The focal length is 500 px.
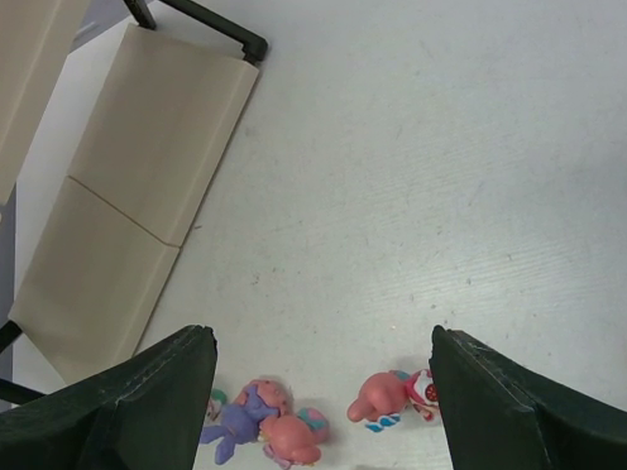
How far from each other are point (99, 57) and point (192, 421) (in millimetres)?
768

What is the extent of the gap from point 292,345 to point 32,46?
1.138ft

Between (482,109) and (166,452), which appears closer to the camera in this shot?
(166,452)

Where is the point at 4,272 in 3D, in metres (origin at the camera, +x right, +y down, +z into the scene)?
(-0.491, 0.060, 0.792)

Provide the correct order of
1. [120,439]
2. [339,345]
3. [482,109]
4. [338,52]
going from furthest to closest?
[338,52], [339,345], [482,109], [120,439]

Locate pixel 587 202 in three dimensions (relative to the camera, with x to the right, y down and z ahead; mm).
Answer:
(215, -25, 384)

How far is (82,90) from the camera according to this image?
0.764m

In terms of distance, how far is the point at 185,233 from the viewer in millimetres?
585

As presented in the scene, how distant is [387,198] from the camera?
1.559 ft

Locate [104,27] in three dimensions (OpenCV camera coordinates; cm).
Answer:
(-32.5, -32.3, 78.3)

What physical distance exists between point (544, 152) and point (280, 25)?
339 mm

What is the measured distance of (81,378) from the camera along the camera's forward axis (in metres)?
0.609

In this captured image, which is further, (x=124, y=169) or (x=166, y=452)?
(x=124, y=169)

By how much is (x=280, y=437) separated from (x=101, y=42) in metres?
0.645

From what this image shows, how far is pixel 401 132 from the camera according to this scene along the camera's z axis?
481 mm

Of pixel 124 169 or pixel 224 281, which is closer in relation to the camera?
pixel 224 281

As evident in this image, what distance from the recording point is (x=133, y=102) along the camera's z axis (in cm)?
65.2

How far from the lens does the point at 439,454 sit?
40.8cm

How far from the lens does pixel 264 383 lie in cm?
49.0

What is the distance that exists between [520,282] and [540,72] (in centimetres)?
18.0

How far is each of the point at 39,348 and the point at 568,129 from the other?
2.213ft

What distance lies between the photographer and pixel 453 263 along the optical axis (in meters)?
0.431

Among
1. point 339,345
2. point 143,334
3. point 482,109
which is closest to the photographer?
point 482,109
